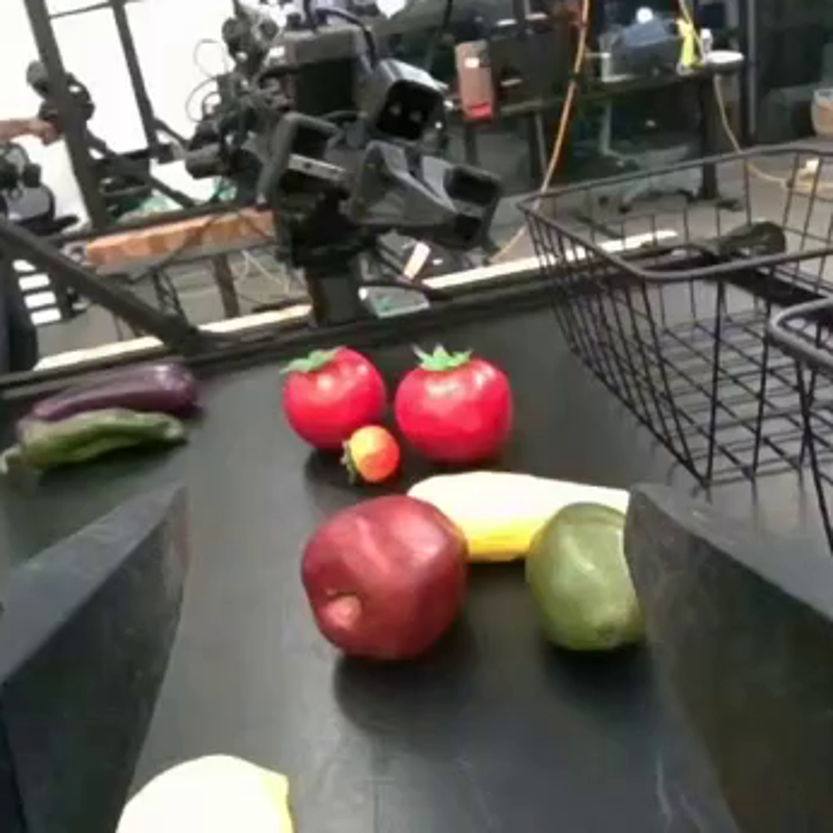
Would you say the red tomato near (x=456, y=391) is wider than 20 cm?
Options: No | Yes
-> No
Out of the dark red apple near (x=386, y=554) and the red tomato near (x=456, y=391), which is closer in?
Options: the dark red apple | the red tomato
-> the dark red apple
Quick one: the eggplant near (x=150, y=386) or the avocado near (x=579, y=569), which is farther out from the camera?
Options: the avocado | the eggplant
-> the eggplant
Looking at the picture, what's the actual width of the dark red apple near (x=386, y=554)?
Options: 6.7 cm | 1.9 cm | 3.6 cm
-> 6.7 cm
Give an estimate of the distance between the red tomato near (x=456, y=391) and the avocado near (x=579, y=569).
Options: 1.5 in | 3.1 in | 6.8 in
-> 6.8 in
